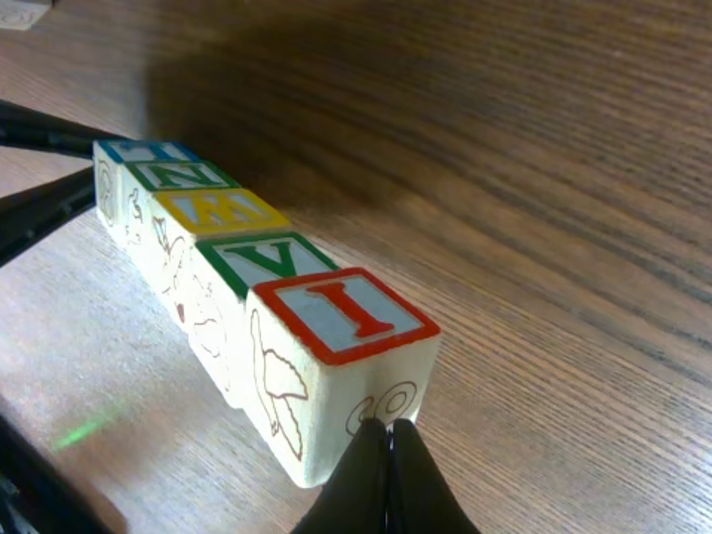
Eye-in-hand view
What's the depth to the surface at (401, 125)?
[A] 0.496 metres
[B] 0.264 metres
[C] 0.075 metres
[D] 0.141 metres
Answer:
D
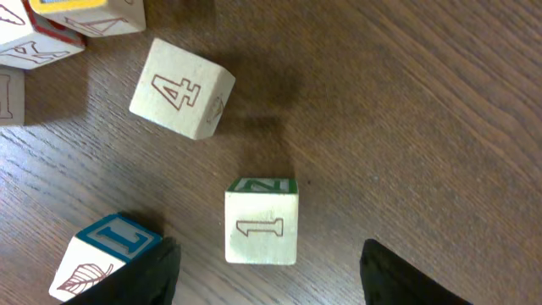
What's the depth to the surface at (417, 226)?
[A] 0.036 metres
[B] 0.140 metres
[C] 0.018 metres
[D] 0.071 metres
Answer:
B
